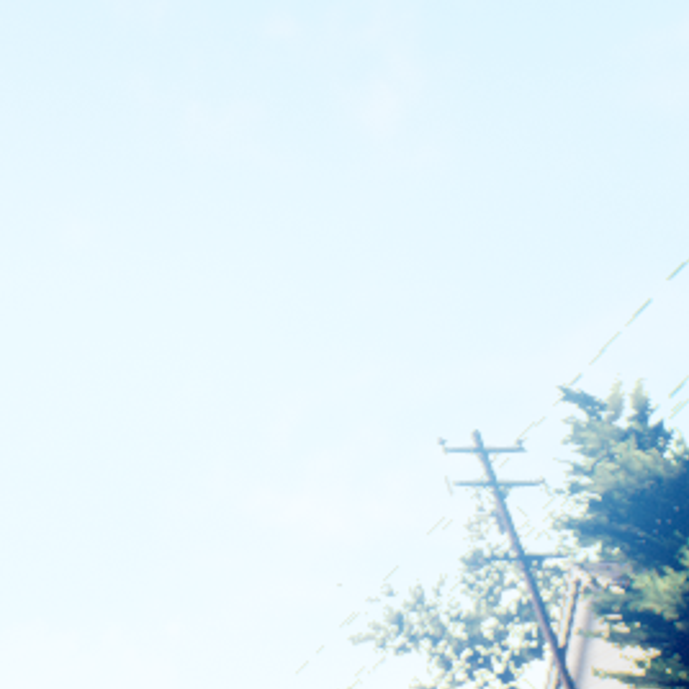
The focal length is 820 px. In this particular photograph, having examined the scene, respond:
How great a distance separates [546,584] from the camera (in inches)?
1990

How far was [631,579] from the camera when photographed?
17045 millimetres

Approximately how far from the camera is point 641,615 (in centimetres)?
1642

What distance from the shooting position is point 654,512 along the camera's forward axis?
17.1 meters

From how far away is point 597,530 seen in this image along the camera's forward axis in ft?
57.6

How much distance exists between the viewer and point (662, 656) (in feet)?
53.5

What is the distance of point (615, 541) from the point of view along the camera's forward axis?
54.9 ft
